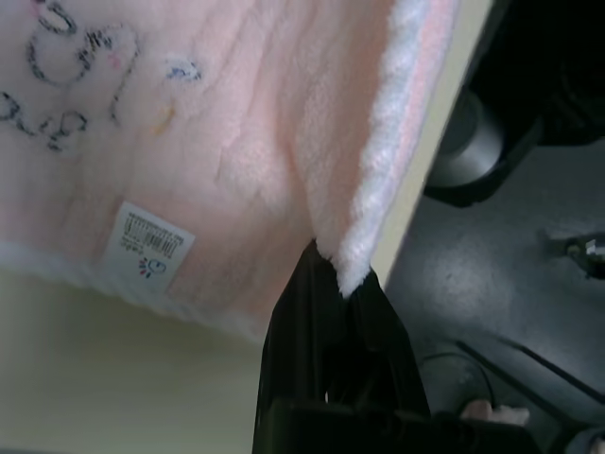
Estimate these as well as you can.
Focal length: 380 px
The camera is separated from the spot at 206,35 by 0.148 meters.
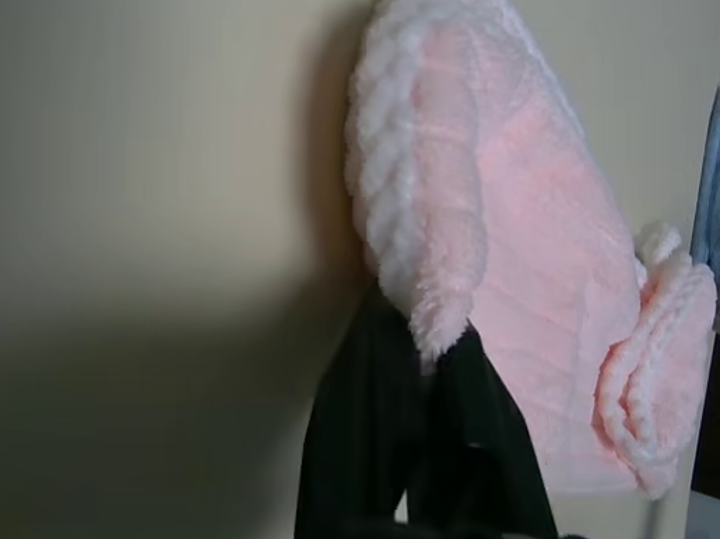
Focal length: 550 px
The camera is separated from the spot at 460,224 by 0.120 meters.
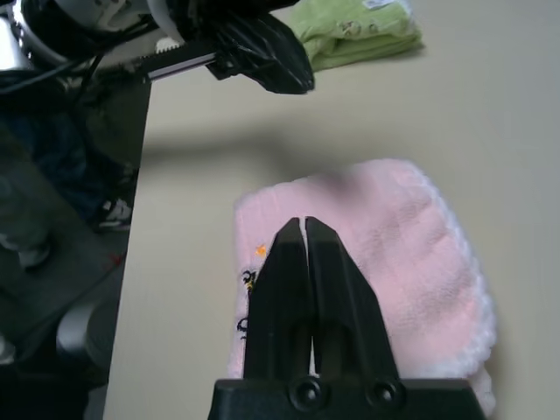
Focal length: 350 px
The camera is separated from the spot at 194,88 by 0.447 meters.
